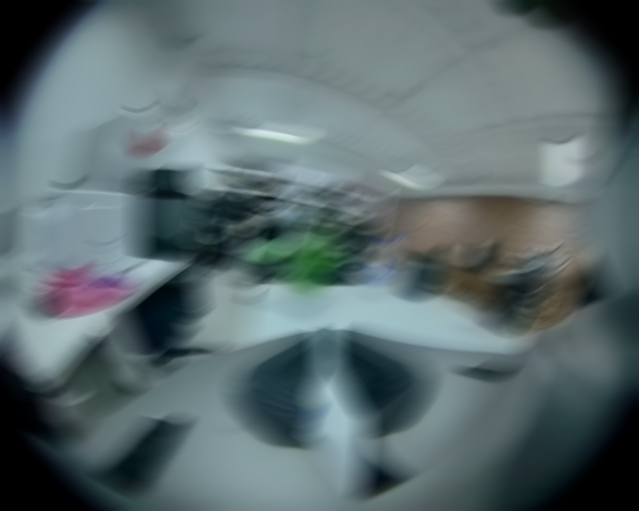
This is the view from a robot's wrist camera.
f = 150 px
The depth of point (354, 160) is 3.70 m.
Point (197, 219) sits 0.72 m from the camera.
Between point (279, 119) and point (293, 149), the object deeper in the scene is point (293, 149).
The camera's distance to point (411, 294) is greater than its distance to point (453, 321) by 0.17 m.
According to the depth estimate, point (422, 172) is 3.34 m from the camera.
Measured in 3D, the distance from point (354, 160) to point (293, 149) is 1.68 m.
